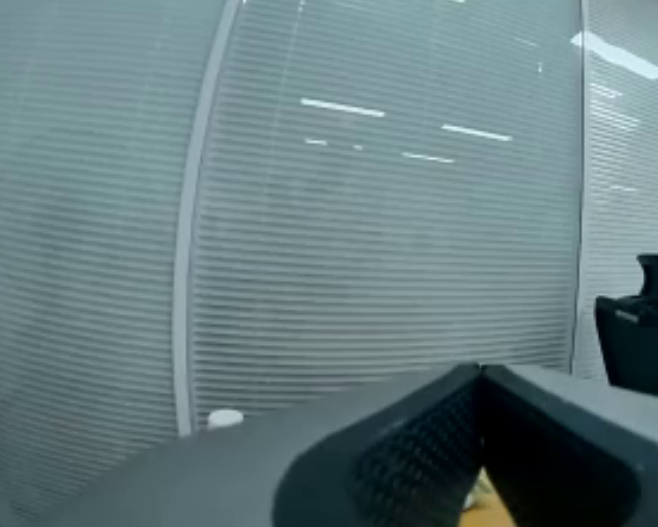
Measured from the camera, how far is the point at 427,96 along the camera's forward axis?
856mm

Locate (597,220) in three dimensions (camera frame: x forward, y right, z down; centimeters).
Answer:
(89.2, 80.5, -10.7)

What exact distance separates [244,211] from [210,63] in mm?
365

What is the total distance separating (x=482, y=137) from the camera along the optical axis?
86.7 centimetres

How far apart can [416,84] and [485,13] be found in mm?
341

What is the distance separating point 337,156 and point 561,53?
790 millimetres

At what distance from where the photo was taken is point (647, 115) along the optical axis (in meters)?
0.863

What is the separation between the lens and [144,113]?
0.848m

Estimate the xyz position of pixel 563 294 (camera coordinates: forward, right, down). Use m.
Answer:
(0.921, 0.673, 0.119)

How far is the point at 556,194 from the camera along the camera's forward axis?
88.6 centimetres

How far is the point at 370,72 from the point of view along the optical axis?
33.47 inches

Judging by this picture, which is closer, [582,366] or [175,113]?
[175,113]

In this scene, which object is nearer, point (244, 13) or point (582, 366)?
point (244, 13)

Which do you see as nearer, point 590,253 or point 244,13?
point 244,13

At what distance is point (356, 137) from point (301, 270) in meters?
0.349

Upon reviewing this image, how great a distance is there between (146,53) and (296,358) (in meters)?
0.822

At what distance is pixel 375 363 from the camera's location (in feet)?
3.037

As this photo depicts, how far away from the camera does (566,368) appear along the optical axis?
94.7 cm

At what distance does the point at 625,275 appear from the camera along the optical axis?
0.917 meters

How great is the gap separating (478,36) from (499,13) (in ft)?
0.418

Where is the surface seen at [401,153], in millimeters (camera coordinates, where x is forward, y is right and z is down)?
(873, 172, -274)
